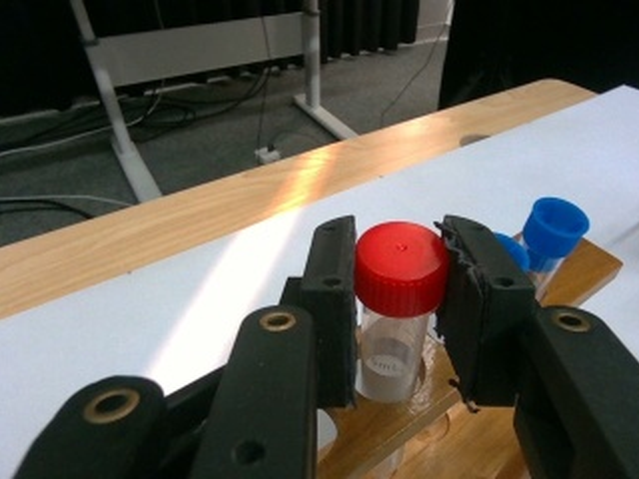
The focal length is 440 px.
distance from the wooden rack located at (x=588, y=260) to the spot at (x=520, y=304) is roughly 4.4 inches
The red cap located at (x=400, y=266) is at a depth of 3.3 inches.
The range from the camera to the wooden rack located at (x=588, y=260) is 6.2 inches.
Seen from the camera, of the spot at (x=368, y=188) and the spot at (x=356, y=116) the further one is the spot at (x=356, y=116).
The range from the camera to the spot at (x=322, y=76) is 84.8 inches.
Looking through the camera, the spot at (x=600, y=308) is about 9.7 inches away.
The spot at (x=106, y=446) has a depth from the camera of 2.0 inches.
